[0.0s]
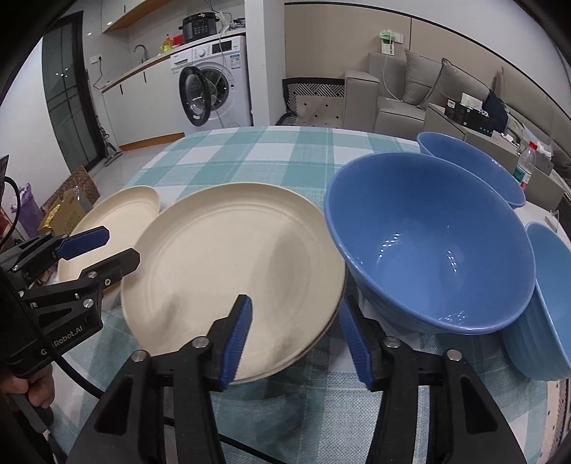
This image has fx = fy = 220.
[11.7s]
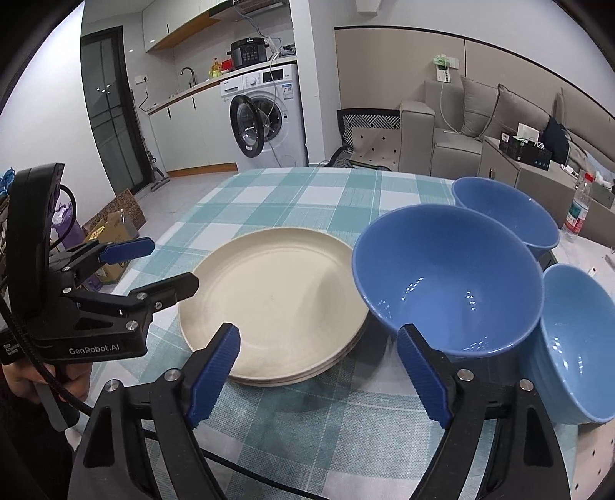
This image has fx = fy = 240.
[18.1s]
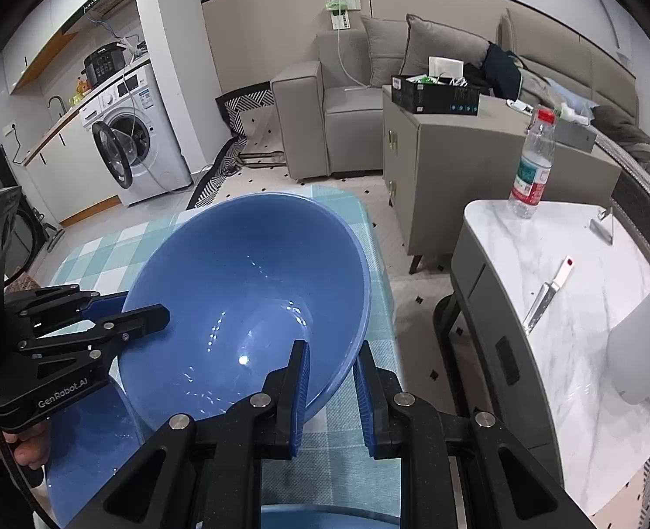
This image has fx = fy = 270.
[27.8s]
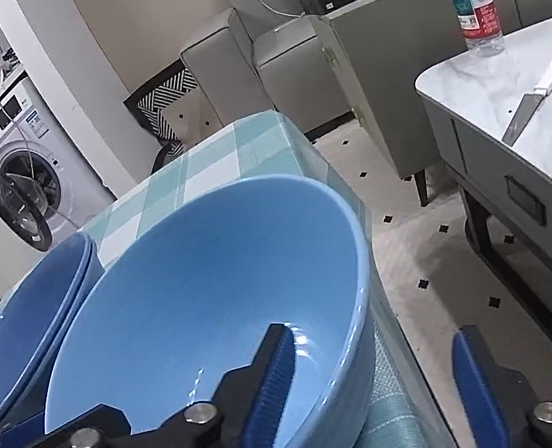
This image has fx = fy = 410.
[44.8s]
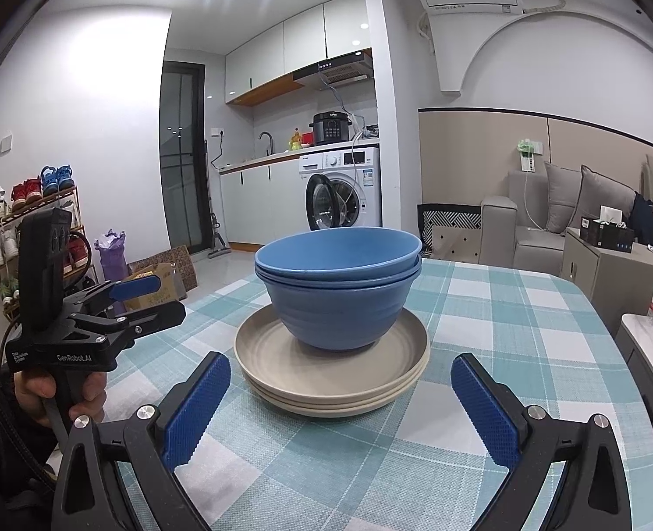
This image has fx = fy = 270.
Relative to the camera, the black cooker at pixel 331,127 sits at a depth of 70.1 inches.
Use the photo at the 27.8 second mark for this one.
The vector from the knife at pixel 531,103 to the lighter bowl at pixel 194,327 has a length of 17.7 inches.
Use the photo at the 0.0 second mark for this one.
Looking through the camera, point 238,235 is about 8.6 inches away.
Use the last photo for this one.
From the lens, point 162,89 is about 73.2 inches away.
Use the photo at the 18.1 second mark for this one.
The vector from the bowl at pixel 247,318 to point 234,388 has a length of 2.3 inches.
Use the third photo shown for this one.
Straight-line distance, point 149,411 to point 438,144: 22.9 inches.
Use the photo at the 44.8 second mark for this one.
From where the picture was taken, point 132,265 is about 56.2 inches away.
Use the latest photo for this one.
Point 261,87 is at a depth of 87.1 inches.
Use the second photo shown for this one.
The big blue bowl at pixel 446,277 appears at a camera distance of 9.0 inches.
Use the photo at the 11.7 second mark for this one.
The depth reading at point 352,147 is 74.6 inches.
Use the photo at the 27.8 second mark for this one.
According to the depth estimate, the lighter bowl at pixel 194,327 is 8.8 inches from the camera.
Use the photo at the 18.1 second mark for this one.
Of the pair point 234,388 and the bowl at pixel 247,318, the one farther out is the bowl at pixel 247,318.
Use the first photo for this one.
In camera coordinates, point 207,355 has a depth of 2.7 inches.
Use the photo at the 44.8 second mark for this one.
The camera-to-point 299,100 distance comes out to 94.5 inches.
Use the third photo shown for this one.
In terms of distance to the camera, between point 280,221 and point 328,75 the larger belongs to point 328,75.
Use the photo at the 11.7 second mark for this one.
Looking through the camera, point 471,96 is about 40.3 inches away.
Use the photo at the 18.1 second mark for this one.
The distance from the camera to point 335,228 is 6.4 inches.
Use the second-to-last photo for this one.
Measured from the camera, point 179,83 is 78.7 inches away.
